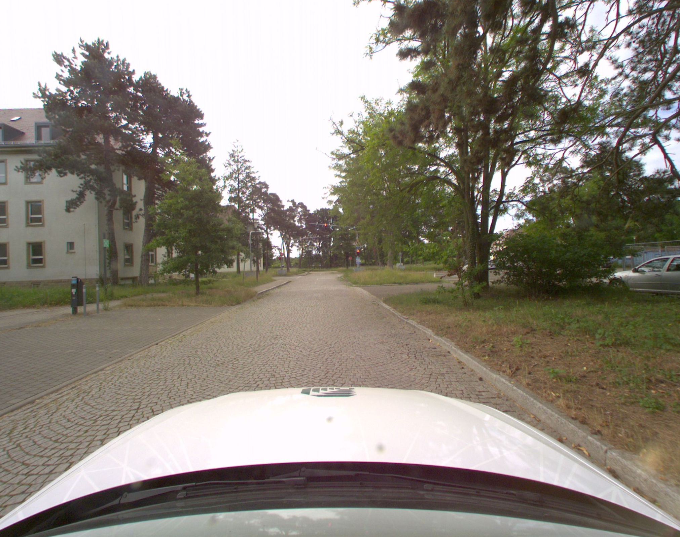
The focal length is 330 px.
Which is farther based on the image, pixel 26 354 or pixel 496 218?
pixel 496 218

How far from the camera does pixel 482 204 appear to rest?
41.0 ft

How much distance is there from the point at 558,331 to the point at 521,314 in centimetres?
115

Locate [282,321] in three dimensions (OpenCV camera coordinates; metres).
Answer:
(-1.68, 1.48, 9.21)

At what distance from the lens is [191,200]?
17.0 metres

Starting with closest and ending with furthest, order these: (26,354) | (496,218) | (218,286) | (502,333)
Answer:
(502,333) → (26,354) → (496,218) → (218,286)

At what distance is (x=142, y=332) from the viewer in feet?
28.4

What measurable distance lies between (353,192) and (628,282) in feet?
33.2

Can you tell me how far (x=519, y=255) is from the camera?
10.8 m

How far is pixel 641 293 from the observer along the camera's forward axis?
1049 cm

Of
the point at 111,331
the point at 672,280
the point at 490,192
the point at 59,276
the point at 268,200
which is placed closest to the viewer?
the point at 111,331

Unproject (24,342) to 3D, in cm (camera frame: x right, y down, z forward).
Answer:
(-767, 176, 753)

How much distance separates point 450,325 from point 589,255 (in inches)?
261

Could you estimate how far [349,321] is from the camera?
9.04m

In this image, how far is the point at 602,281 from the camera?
11313mm

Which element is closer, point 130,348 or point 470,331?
point 470,331

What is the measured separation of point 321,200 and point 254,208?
44.9m

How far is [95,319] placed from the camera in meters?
10.7

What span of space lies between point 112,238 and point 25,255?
942 cm

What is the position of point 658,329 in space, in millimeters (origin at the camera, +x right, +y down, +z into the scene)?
(4326, 813, 4704)

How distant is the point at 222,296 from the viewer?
49.4 feet

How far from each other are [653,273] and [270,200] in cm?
5524

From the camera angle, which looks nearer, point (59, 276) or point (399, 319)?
point (399, 319)
